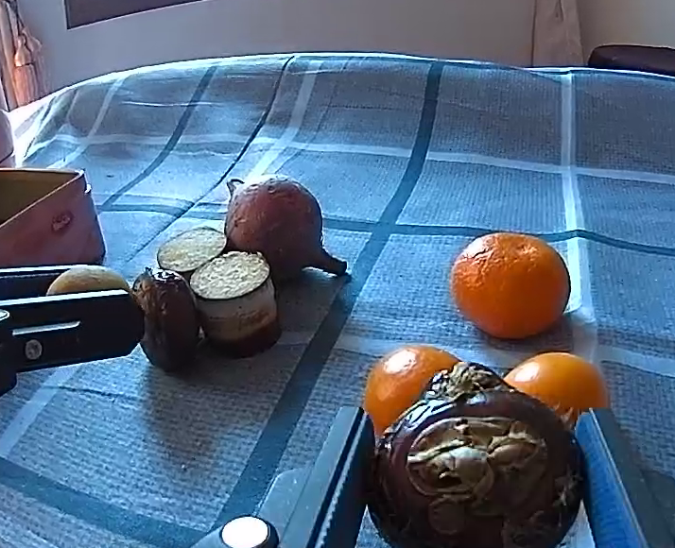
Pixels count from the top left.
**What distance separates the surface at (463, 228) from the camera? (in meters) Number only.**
0.309

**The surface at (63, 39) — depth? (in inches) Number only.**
43.5

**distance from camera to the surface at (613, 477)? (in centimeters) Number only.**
8.5

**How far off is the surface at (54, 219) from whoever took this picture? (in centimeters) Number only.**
28.8

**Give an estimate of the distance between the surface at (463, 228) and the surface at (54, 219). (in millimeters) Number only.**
225

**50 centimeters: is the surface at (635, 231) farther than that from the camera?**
No.

